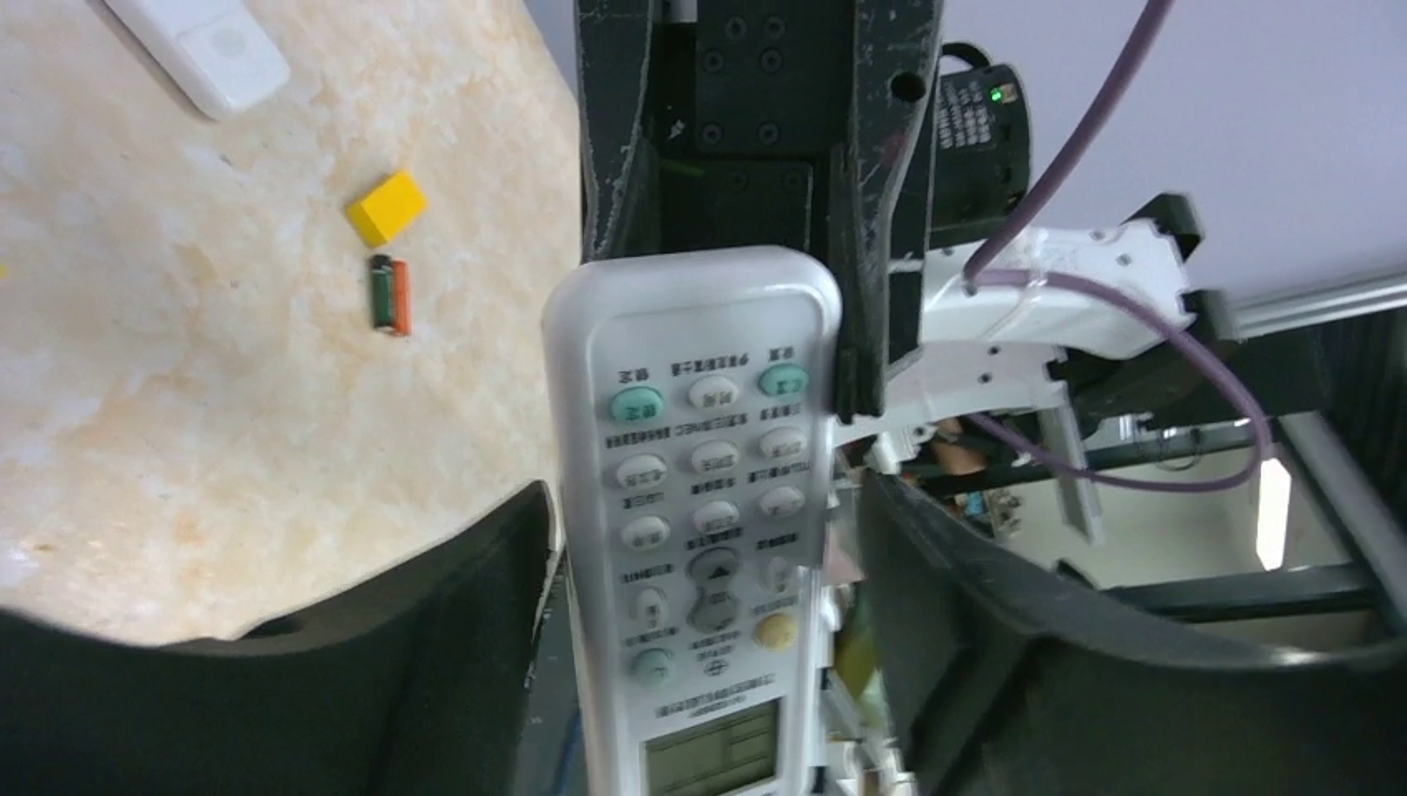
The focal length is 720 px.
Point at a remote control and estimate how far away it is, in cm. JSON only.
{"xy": [686, 335], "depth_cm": 11.0}
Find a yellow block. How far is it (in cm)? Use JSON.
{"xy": [389, 208], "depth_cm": 40.2}
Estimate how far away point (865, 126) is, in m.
0.150
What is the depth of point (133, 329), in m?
0.276
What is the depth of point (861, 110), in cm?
15.3
